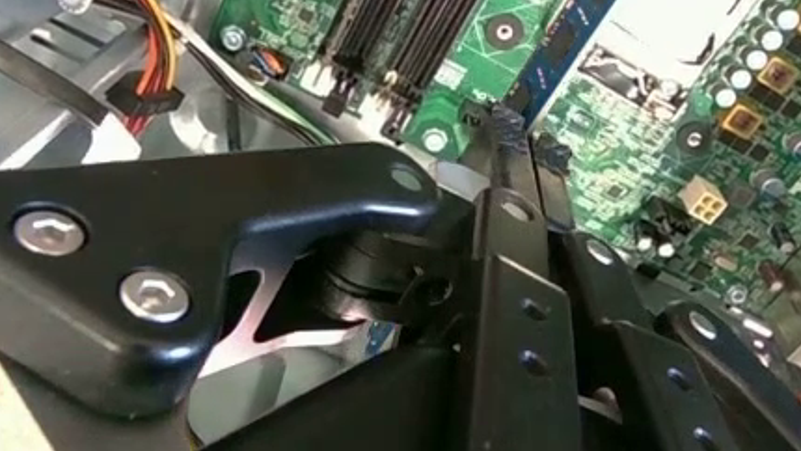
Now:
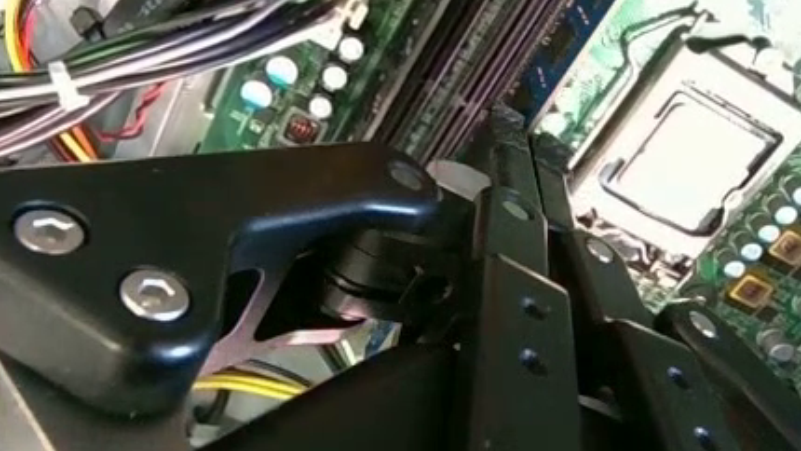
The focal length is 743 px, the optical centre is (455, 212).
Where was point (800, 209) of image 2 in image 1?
[785, 35]
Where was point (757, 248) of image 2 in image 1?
[746, 76]
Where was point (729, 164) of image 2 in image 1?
out of view
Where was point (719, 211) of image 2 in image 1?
[710, 38]
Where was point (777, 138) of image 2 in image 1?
out of view
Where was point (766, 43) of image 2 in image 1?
out of view
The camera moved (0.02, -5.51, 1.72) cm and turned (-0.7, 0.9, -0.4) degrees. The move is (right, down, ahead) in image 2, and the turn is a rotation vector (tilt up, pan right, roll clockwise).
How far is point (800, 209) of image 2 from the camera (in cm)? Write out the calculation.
Same point in image 1: (785, 35)
Lens distortion: small
Corrected for the turn = (785, 35) rotated by (0.7, -0.9, 0.4) degrees = (773, 29)
Disparity in y = 29 - 209 = -180 px
Pixels from centre = 29 - 212 = -183 px
Depth = (focal length * move down - pixels from centre * move ahead) / disparity = (743 * (-5.51) - (-183) * 1.72) / (-180) = (-4093.93 - (-314.76)) / (-180) = -3779.17 / (-180) = 21.0 cm
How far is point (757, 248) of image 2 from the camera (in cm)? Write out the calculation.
Same point in image 1: (746, 76)
Lens distortion: small
Corrected for the turn = (746, 76) rotated by (0.7, -0.9, 0.4) degrees = (734, 69)
Disparity in y = 69 - 248 = -179 px
Pixels from centre = 69 - 212 = -143 px
Depth = (focal length * move down - pixels from centre * move ahead) / disparity = (743 * (-5.51) - (-143) * 1.72) / (-179) = (-4093.93 - (-245.96)) / (-179) = -3847.97 / (-179) = 21.5 cm
